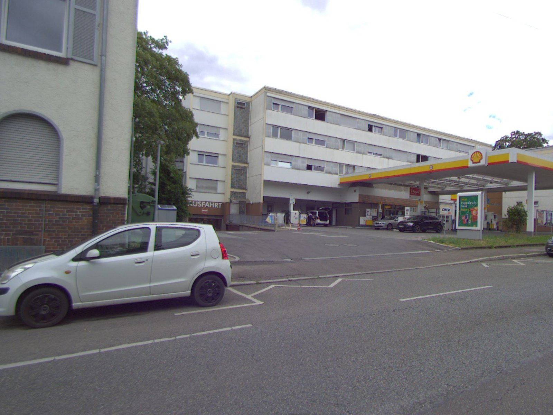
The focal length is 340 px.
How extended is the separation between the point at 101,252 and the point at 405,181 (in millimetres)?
35879

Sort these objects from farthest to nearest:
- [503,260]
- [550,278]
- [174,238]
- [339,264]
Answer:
[503,260]
[339,264]
[550,278]
[174,238]

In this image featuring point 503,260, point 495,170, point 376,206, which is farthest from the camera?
point 376,206

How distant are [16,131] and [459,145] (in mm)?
51278

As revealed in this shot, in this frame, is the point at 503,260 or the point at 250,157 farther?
the point at 250,157

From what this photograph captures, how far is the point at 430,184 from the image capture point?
41206 millimetres

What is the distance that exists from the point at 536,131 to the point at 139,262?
6830 cm

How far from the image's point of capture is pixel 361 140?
39.3 meters

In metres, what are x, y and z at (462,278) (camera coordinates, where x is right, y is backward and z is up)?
(4.73, -8.31, -1.73)

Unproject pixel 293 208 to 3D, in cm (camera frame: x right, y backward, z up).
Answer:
(185, -3593, -12)

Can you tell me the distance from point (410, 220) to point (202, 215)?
23.1 meters

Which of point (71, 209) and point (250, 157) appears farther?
point (250, 157)

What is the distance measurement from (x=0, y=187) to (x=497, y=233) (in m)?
22.7

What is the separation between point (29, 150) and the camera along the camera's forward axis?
27.8 ft

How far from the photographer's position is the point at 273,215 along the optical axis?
99.2ft

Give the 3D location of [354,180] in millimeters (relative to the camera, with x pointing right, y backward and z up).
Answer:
(8714, -37611, 2944)

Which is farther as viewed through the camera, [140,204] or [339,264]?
[140,204]

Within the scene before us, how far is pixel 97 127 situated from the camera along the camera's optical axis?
8889mm

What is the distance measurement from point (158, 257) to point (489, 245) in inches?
638

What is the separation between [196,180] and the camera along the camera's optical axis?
35.2 meters

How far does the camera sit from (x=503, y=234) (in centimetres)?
1889

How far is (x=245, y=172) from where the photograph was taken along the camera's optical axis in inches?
1437

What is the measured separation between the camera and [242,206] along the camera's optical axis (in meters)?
36.6
